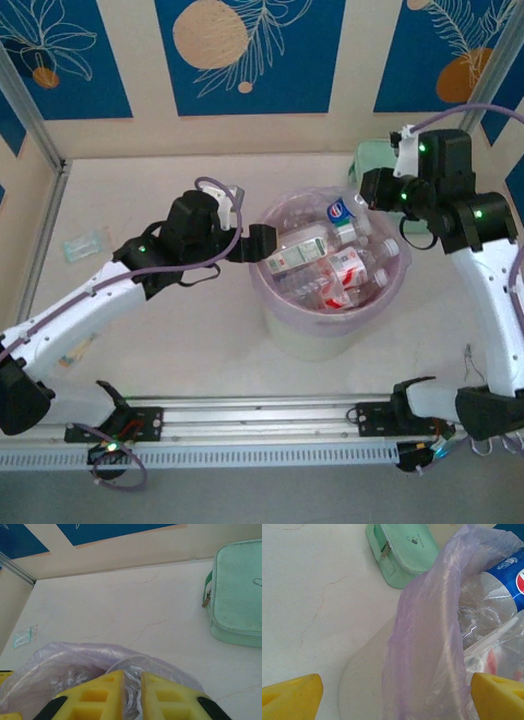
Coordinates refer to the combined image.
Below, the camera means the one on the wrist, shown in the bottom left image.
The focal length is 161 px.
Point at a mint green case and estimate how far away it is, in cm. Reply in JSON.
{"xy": [239, 601], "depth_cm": 35.5}
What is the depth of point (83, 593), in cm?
67.3
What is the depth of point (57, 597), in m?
0.723
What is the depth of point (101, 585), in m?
0.657
